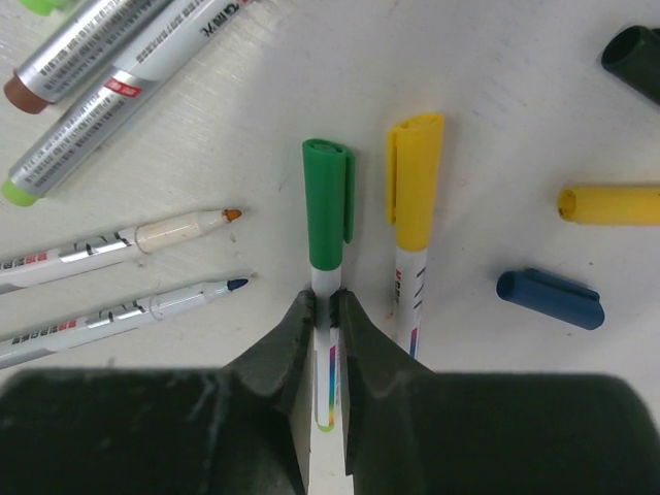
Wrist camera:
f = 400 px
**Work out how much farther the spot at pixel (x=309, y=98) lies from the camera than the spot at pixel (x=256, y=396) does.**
6.6 centimetres

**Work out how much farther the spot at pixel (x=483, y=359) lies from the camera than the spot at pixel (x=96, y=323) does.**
2.5 centimetres

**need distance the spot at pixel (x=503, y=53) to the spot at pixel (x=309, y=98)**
5.1 centimetres

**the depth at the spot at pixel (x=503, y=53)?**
10.1 centimetres

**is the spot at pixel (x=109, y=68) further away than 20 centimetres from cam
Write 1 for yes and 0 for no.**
0

